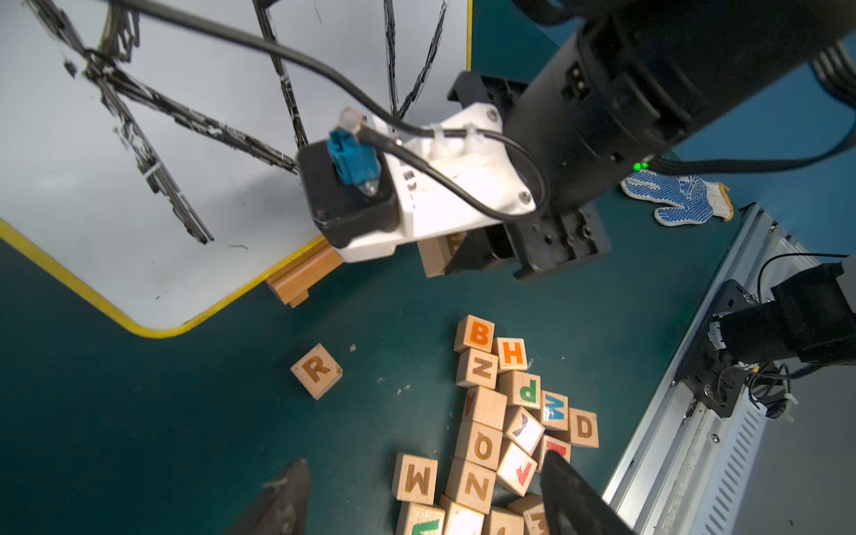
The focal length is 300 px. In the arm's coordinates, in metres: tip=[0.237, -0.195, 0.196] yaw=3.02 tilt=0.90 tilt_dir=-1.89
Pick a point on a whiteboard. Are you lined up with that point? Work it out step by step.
Whiteboard: at (78, 201)
Going straight down, the gripper lands at: (373, 434)
Error right in the image ≈ -0.160 m
Error up in the image ≈ 0.101 m
Image right, in the arm's axes = (cos(yaw), sin(yaw)) = (cos(3.02), sin(3.02)) = (-0.993, 0.121)
Image up, in the arm's axes = (-sin(yaw), cos(yaw)) = (-0.121, -0.993)
Move = error right × image right + error up × image up = -0.160 × (-0.993, 0.121) + 0.101 × (-0.121, -0.993) = (0.147, -0.120) m
Goal = tip + move = (0.237, -0.195) + (0.147, -0.120) = (0.384, -0.315) m
Length of the move = √(0.147² + (-0.120)²) = 0.190 m
Lined up (within 0.02 m)? 0.190 ≥ 0.02, so no
